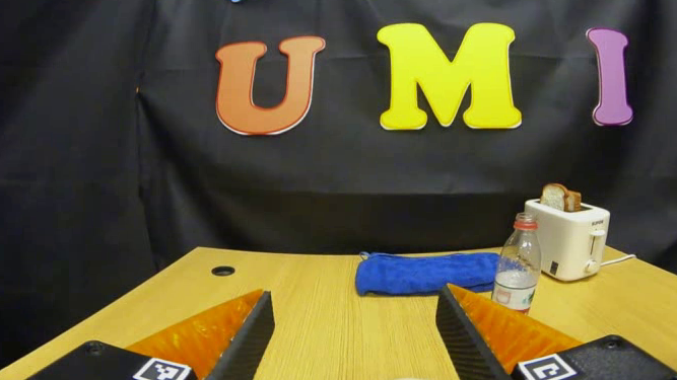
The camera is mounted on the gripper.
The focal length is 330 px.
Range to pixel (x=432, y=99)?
About 0.700 m from the camera.

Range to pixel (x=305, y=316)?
About 0.502 m from the camera.

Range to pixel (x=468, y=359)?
About 0.098 m from the camera.

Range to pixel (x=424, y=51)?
About 0.687 m from the camera.

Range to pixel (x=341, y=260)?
About 0.747 m from the camera.

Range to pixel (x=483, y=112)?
About 0.682 m from the camera.

